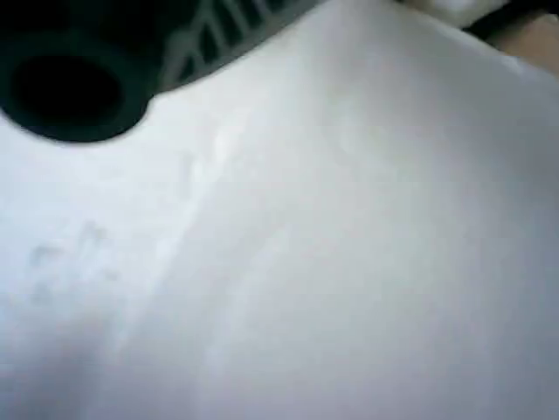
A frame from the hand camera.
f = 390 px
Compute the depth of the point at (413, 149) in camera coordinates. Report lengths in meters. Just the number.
0.18
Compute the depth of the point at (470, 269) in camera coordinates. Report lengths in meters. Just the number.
0.21
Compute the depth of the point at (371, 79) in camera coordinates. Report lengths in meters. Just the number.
0.17
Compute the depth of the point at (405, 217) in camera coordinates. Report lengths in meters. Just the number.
0.20
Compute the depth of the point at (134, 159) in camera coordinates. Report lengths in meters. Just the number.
0.19
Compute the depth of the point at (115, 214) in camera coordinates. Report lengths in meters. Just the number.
0.20
